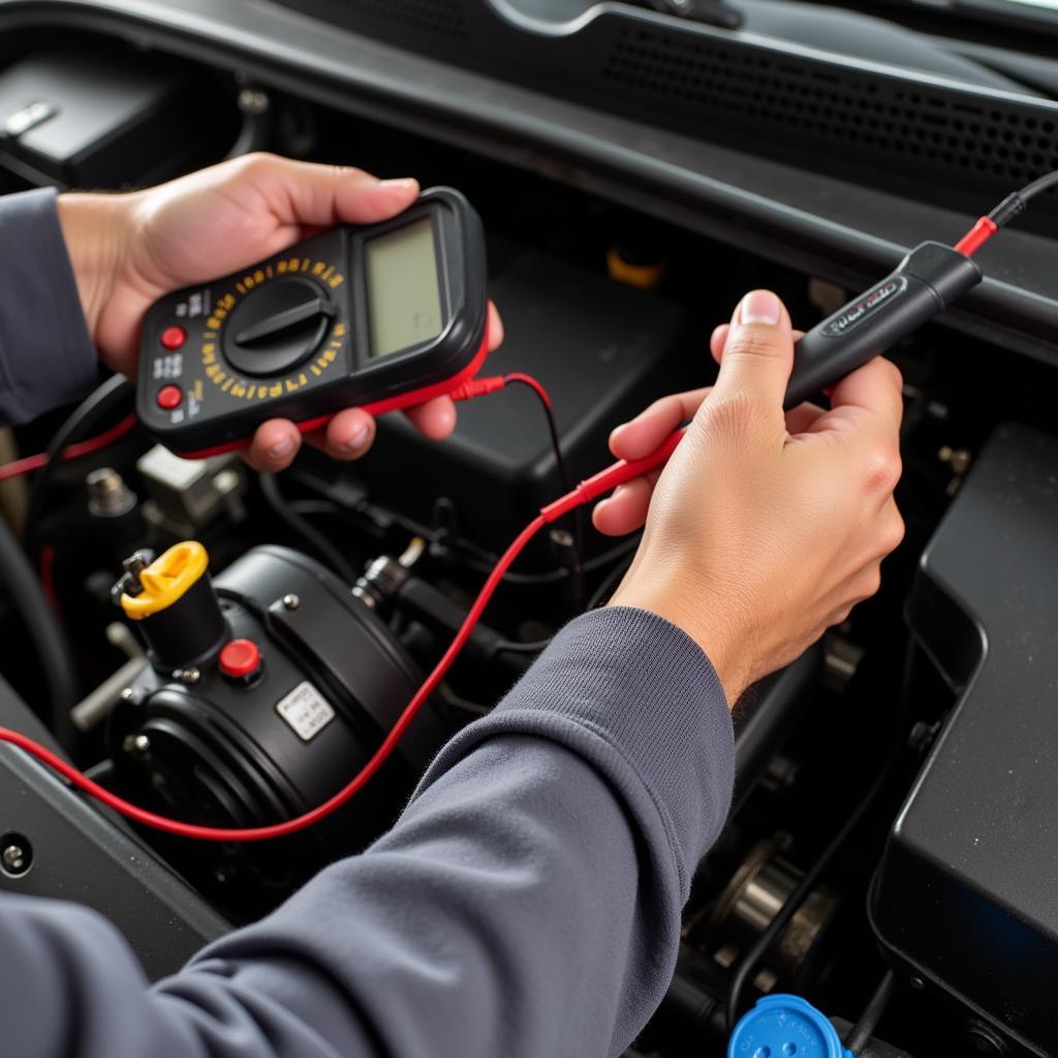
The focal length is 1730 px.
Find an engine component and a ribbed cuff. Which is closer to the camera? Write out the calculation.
Engine component: at (262, 712), depth ≈ 79.9 cm
Ribbed cuff: at (629, 721), depth ≈ 64.4 cm
Comparison: 64.4 < 79.9
Closer: ribbed cuff
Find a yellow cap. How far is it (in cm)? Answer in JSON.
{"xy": [166, 580], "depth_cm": 79.0}
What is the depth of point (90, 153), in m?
1.100
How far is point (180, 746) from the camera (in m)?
0.800
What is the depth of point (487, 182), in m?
1.138
